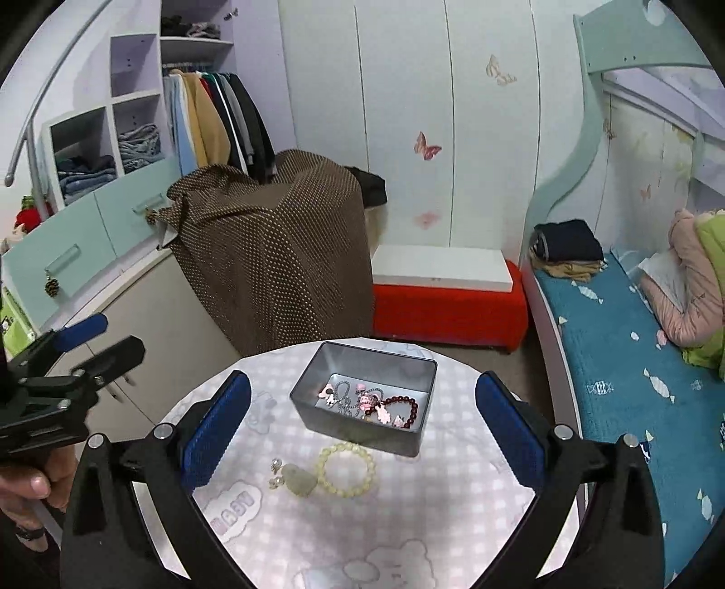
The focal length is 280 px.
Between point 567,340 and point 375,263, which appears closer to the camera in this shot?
point 567,340

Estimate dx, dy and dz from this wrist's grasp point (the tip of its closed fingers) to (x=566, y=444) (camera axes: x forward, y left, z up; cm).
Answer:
(-7.5, -5.6, -0.6)

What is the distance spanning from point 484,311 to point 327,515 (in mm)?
1054

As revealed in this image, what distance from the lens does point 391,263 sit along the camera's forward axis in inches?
49.78

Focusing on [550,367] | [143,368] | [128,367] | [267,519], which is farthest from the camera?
[550,367]

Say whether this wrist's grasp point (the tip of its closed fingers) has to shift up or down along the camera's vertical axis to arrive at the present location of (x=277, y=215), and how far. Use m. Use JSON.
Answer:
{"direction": "up", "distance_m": 0.229}

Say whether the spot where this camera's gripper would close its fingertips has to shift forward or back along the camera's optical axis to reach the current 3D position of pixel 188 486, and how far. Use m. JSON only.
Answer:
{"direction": "back", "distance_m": 0.077}

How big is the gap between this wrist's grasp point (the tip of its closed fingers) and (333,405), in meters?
0.240

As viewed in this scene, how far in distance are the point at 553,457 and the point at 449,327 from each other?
1.202 meters

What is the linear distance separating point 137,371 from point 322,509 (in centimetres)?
77.5

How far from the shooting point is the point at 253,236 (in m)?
0.667

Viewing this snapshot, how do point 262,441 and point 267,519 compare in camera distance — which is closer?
point 267,519

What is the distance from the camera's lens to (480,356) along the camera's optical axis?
1234 millimetres

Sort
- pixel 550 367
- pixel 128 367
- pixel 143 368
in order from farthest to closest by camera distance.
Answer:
pixel 550 367 → pixel 143 368 → pixel 128 367

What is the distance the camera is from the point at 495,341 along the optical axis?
1.183m

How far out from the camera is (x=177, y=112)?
0.687 m

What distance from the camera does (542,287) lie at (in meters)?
0.964

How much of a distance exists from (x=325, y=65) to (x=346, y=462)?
1.427 m

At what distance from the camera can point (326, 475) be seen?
0.865 ft

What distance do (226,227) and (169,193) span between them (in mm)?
355

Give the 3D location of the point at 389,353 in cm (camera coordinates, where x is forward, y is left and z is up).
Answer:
(31.9, -3.2, -6.8)

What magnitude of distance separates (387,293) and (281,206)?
64.3 centimetres

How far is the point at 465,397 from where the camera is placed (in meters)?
0.328

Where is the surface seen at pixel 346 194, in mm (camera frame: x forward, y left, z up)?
(894, 52, 335)

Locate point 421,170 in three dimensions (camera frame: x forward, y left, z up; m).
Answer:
(1.181, -0.271, 0.573)

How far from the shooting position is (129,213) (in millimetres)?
645
